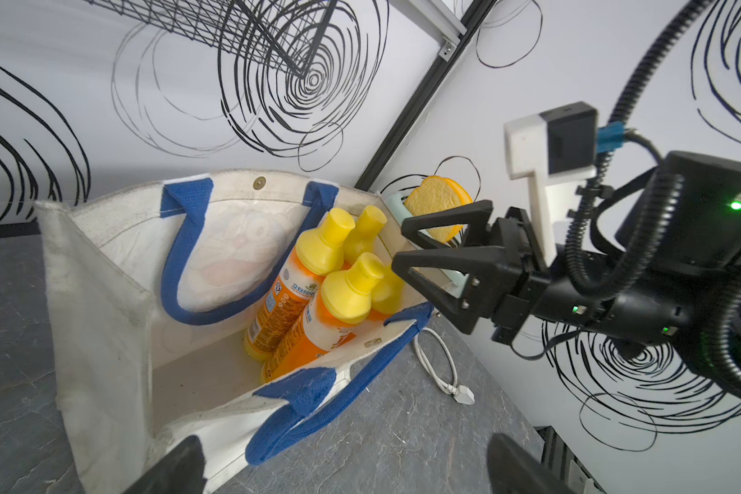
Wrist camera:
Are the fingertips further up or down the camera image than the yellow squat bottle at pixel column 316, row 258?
down
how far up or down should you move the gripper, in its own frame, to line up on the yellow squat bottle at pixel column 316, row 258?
down by 3.5 centimeters
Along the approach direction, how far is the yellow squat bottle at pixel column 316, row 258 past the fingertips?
21.4 centimeters
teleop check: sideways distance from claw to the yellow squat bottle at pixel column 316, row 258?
left by 2.8 centimeters
